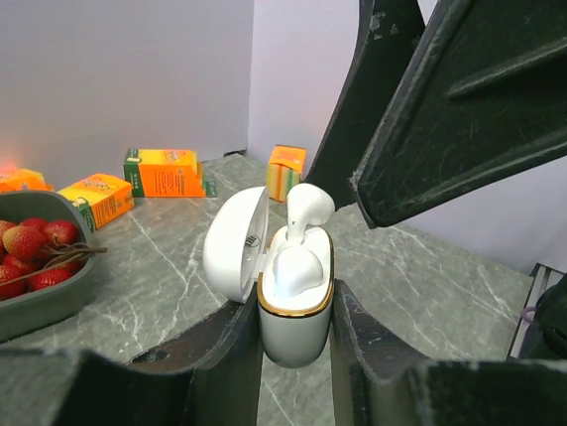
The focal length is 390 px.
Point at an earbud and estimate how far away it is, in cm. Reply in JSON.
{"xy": [309, 204], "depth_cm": 13.6}
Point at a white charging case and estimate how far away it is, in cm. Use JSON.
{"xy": [236, 257], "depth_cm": 10.6}
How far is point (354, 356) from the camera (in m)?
0.077
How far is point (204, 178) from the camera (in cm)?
82.0
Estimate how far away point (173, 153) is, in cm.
73.9
